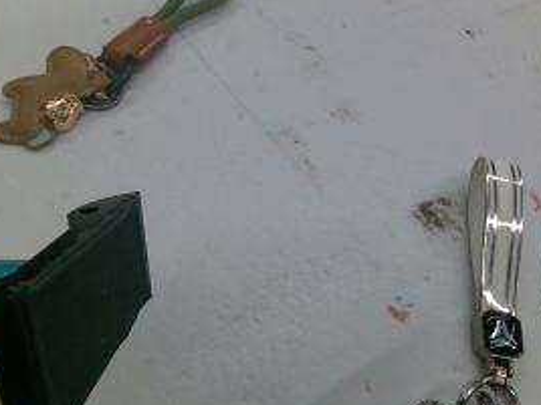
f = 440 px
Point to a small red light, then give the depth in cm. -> no small red light in view
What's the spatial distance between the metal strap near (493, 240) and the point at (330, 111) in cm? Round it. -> ~10 cm
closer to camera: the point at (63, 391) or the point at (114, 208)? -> the point at (63, 391)
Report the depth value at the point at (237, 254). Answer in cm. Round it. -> ~18 cm
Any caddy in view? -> no
